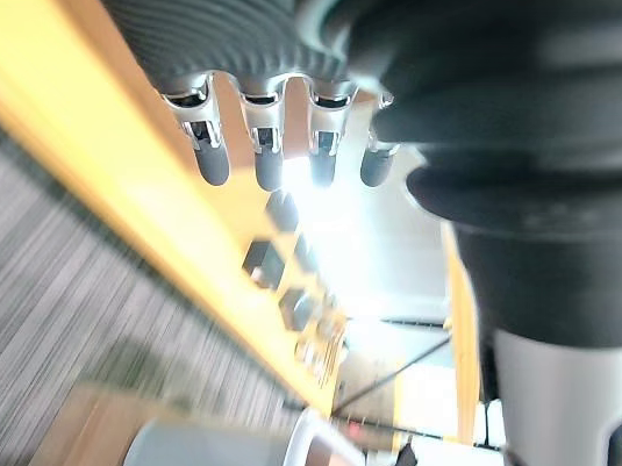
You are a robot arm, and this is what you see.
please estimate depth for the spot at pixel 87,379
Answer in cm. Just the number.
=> 68.3
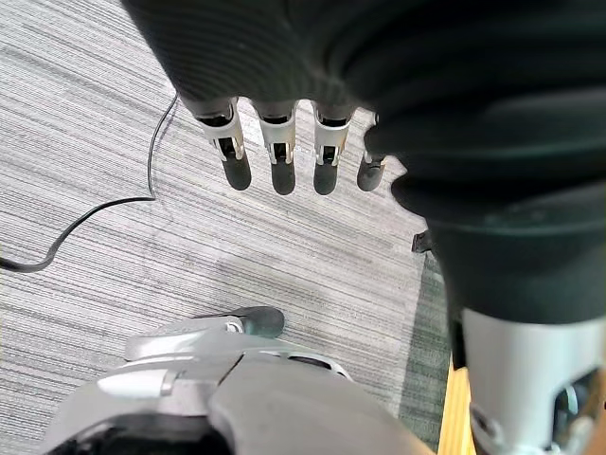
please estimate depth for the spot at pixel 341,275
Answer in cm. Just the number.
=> 65.0
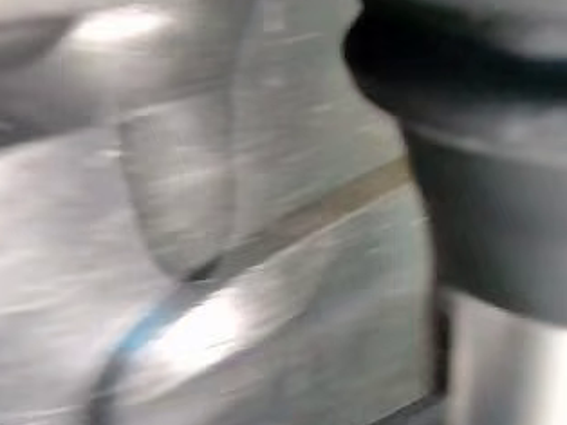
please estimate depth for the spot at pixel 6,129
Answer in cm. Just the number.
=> 11.0
